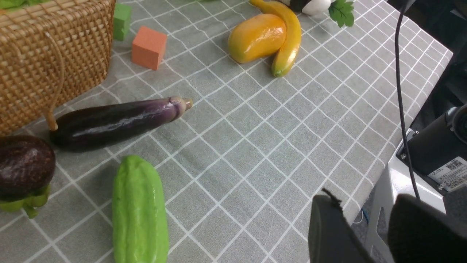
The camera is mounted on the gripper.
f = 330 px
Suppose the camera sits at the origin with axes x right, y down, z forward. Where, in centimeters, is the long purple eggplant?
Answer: (-14.1, -0.8, 33.0)
